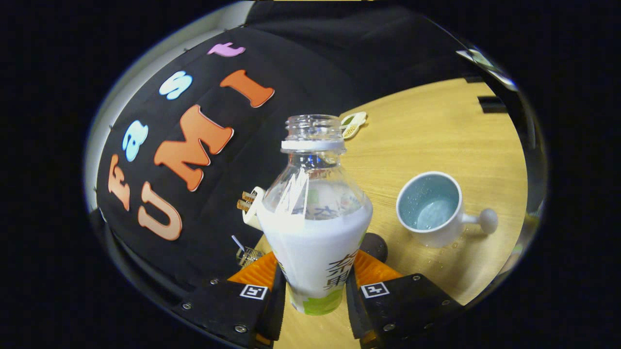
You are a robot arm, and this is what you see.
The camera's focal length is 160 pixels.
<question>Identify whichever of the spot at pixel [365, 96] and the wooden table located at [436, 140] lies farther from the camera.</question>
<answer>the spot at pixel [365, 96]</answer>
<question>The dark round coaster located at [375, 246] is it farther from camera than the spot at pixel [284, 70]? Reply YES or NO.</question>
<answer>NO</answer>
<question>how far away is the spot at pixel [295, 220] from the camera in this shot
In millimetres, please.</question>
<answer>71 mm</answer>
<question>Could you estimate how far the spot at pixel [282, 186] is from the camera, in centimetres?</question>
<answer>8.2 cm</answer>
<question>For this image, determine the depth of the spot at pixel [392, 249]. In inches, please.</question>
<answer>9.1 in</answer>
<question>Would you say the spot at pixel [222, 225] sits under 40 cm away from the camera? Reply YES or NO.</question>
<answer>NO</answer>
